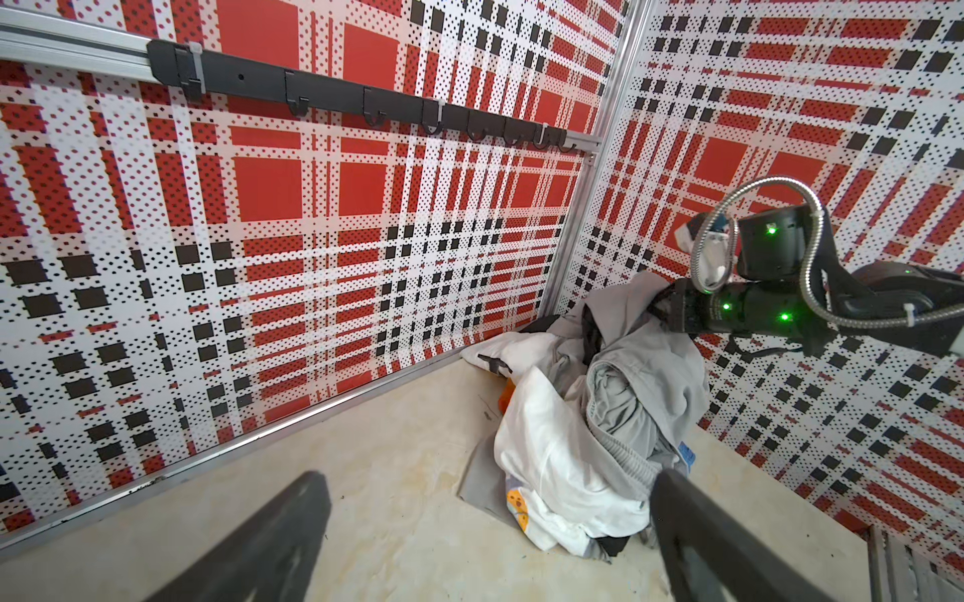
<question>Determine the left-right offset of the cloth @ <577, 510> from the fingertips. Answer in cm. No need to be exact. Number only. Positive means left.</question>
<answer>-12</answer>
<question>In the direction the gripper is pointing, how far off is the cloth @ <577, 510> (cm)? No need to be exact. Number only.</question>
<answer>21</answer>
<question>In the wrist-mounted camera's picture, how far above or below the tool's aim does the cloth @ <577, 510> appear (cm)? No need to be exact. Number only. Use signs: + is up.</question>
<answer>-33</answer>
